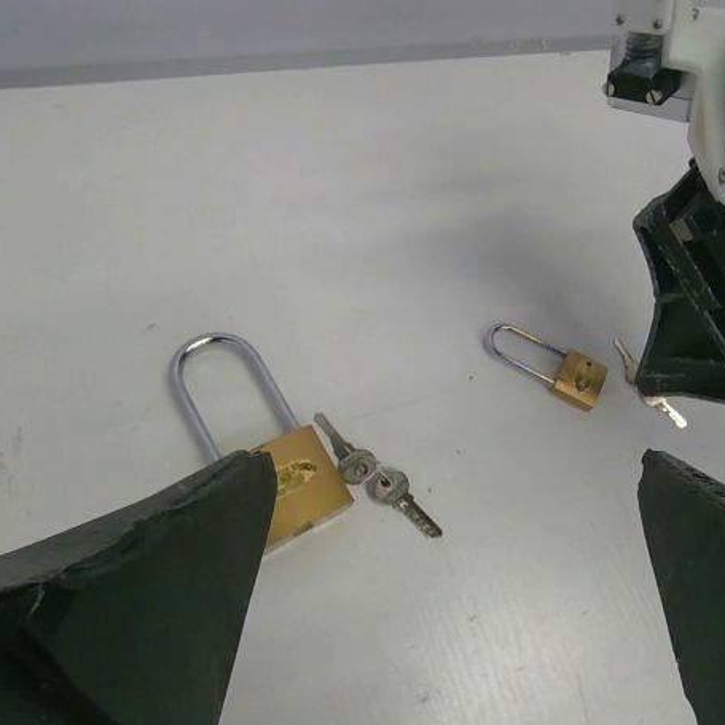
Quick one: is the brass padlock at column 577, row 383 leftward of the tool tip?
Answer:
nope
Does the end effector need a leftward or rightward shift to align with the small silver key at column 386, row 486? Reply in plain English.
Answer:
Horizontally, the small silver key at column 386, row 486 is offset from the gripper to the left.
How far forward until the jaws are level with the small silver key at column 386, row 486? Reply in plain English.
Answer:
In the pointing direction, the distance still to close between the jaws and the small silver key at column 386, row 486 is 8.2 cm.
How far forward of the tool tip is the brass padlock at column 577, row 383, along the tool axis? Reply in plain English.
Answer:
In the pointing direction, the distance still to close between the jaws and the brass padlock at column 577, row 383 is 15.2 cm.
